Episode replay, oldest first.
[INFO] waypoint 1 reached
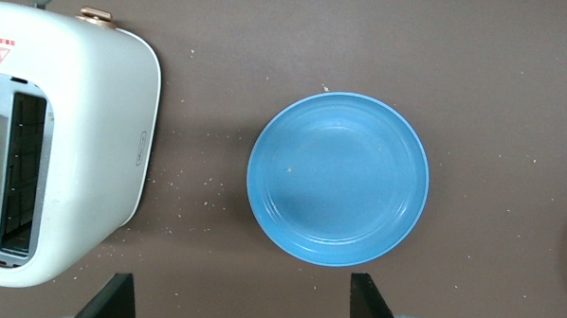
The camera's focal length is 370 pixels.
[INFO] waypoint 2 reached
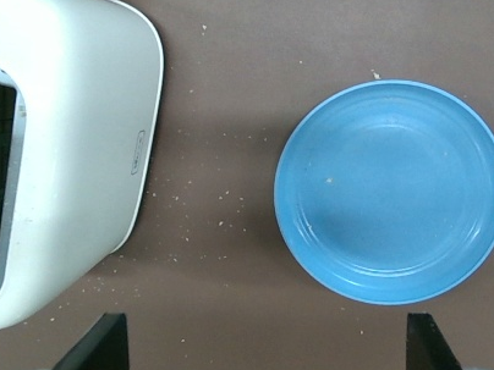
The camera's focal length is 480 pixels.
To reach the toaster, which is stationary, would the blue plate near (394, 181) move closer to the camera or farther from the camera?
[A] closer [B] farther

[A] closer

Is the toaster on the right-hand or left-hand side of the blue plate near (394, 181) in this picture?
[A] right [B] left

[B] left

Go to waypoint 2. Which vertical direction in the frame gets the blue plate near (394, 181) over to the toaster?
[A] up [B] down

[A] up

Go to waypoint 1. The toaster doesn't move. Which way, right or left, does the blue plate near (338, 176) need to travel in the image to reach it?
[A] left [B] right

[A] left

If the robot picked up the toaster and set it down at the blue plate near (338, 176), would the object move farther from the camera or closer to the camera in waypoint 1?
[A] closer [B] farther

[B] farther

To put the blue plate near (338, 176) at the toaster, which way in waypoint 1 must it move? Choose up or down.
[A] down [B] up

[B] up

